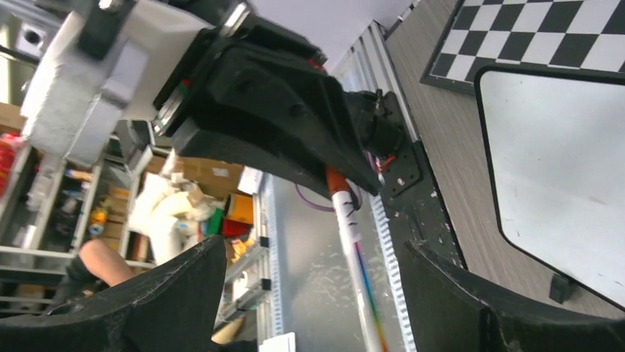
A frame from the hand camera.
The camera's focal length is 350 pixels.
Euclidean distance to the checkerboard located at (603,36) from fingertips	15.8 in
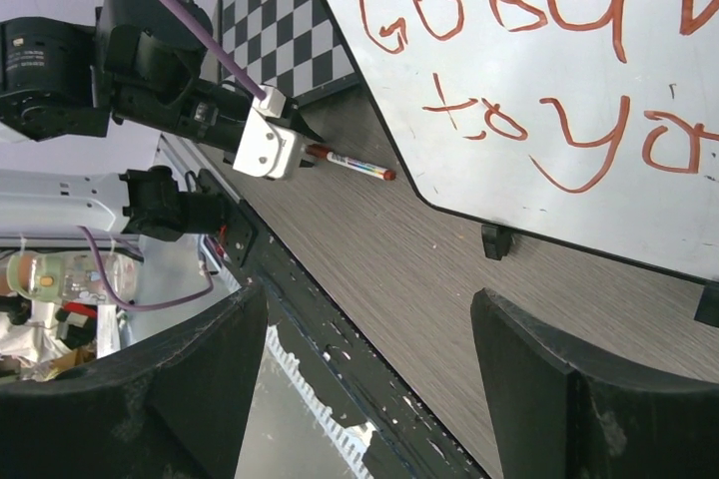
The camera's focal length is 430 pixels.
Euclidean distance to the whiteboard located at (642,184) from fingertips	6.3 in
